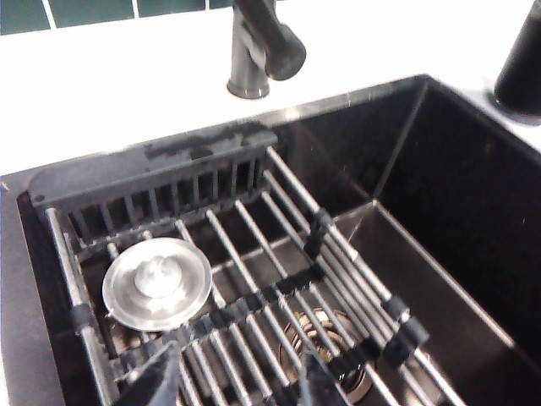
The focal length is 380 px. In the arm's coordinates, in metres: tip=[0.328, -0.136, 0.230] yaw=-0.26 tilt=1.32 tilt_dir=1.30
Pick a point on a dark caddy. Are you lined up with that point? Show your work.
Dark caddy: pixel (170, 181)
Where the gripper would land if lowered vertically: below the picture
Offset right in the picture ≈ -0.082 m
Offset up in the picture ≈ 0.213 m
Picture right, in the arm's axes = (cos(yaw), sin(yaw)) = (cos(-0.26), sin(-0.26)) = (0.966, -0.257)
Picture up, in the arm's axes = (-sin(yaw), cos(yaw)) = (0.257, 0.966)
Move = offset right · picture right + offset up · picture up = -0.082 · (0.966, -0.257) + 0.213 · (0.257, 0.966) = (-0.024, 0.227) m
Target = tip + move = (0.328, -0.136) + (-0.024, 0.227) = (0.304, 0.091) m
Length of the move = √((-0.024)² + 0.227²) = 0.228 m
Lined up (within 0.02 m)? 0.228 ≥ 0.02, so no
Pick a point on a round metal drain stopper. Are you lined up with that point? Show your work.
Round metal drain stopper: pixel (156, 282)
Where the gripper would land if lowered vertically: below the picture
Offset right in the picture ≈ -0.081 m
Offset up in the picture ≈ 0.138 m
Picture right, in the arm's axes = (cos(yaw), sin(yaw)) = (cos(-0.26), sin(-0.26)) = (0.966, -0.257)
Picture up, in the arm's axes = (-sin(yaw), cos(yaw)) = (0.257, 0.966)
Move = offset right · picture right + offset up · picture up = -0.081 · (0.966, -0.257) + 0.138 · (0.257, 0.966) = (-0.043, 0.154) m
Target = tip + move = (0.328, -0.136) + (-0.043, 0.154) = (0.285, 0.018) m
Length of the move = √((-0.043)² + 0.154²) = 0.160 m
Lined up (within 0.02 m)? 0.160 ≥ 0.02, so no
